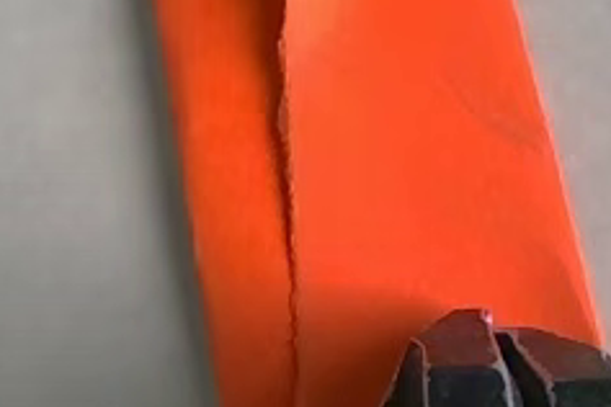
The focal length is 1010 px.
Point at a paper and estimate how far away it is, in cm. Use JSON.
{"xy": [364, 135], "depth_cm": 11.3}
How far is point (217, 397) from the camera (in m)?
0.101
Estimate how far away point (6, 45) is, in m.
0.113
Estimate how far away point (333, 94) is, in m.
0.114
